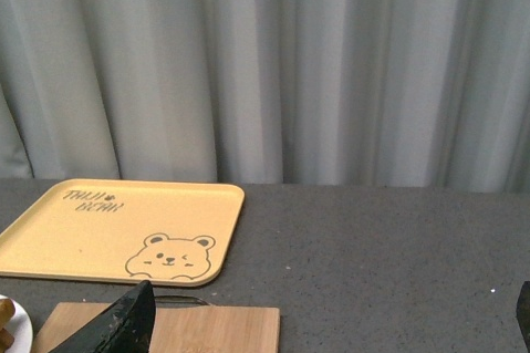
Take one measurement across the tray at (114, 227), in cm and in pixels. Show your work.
True size ≈ 31.4 cm
Edges: (7, 227), (231, 236)
Size in the image = √((231 − 7)² + (236 − 227)²) = 224 px
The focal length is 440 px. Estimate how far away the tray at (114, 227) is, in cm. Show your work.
Depth = focal length × true size / size in the image = 440 × 31.4 / 224 = 61.7 cm
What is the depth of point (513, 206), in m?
0.670
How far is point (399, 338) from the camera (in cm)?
44.9
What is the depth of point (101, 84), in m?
0.681
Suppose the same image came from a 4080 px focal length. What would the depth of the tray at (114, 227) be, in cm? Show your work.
Depth = focal length × true size / size in the image = 4080 × 31.4 / 224 = 571.9 cm
